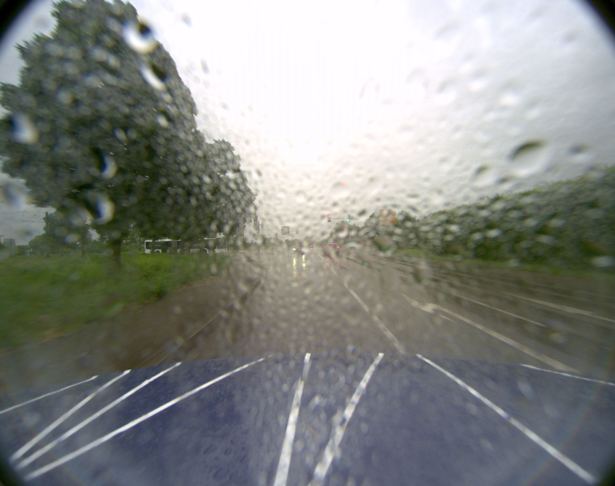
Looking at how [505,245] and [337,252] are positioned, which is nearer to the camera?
[505,245]

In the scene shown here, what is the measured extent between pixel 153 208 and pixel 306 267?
9.39m

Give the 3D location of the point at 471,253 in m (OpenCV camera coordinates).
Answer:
(10.87, 0.51, 14.40)

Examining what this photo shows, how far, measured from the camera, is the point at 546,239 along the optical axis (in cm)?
974

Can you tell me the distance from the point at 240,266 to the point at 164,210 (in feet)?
24.9

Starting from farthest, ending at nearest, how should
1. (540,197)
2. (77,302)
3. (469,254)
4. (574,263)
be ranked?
(469,254)
(540,197)
(574,263)
(77,302)

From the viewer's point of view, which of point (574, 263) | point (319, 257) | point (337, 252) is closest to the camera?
point (574, 263)

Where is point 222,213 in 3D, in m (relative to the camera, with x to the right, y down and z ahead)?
(-6.38, -2.35, 16.02)

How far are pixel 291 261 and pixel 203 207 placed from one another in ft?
39.6

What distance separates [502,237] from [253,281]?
1354 cm

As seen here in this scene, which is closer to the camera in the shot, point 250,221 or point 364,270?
point 364,270

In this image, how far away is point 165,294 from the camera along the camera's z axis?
5621 mm

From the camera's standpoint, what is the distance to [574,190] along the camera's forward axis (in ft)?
28.4

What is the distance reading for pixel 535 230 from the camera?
396 inches

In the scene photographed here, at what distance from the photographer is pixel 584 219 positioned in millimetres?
8194

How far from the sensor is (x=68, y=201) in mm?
5542

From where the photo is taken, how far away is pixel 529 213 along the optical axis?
10.3 metres

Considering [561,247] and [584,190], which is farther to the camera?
[561,247]

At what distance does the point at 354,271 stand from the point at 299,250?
21.2 meters

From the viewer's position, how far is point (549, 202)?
9458mm

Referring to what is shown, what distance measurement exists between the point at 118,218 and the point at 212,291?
10.8ft

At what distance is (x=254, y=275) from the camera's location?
10333 mm

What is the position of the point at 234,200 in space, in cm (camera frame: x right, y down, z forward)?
(-542, -328, 1578)
